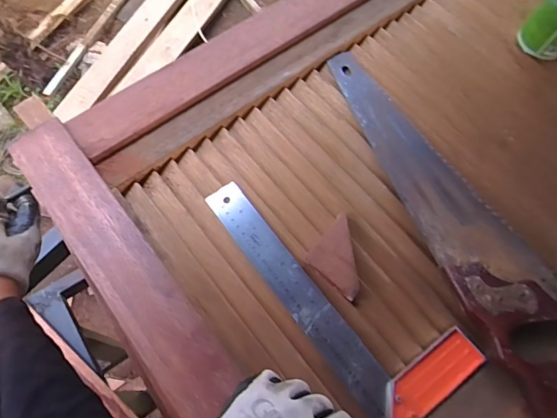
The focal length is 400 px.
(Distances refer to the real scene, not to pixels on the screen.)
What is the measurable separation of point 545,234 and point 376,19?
1.160 feet

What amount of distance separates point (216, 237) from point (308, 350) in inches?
6.03

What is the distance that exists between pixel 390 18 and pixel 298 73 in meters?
0.175

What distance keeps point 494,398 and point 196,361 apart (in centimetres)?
27.1

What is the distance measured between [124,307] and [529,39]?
619mm

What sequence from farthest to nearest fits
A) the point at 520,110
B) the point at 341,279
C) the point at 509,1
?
1. the point at 509,1
2. the point at 520,110
3. the point at 341,279

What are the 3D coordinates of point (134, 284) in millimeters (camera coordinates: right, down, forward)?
(-143, 74, 381)

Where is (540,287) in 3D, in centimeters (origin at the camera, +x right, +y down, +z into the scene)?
(25.2, 7.6, 41.2)

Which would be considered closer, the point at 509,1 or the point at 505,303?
the point at 505,303

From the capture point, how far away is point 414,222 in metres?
0.450

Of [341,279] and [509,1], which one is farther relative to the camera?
[509,1]

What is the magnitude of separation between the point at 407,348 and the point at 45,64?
2.384 meters

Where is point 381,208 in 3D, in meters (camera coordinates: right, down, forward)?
(0.113, -0.001, 0.460)

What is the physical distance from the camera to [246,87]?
1.673ft

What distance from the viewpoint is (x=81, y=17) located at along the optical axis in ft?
7.601

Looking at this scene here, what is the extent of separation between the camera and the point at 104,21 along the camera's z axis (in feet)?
7.710

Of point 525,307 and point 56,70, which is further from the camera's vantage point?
point 56,70

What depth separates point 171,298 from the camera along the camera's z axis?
1.238 ft

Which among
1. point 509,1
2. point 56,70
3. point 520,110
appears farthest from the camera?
point 56,70

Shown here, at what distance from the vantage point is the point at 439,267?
42.5 cm

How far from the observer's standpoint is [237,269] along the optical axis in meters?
0.429

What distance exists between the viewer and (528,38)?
57.9cm

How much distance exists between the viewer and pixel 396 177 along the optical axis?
0.476 meters
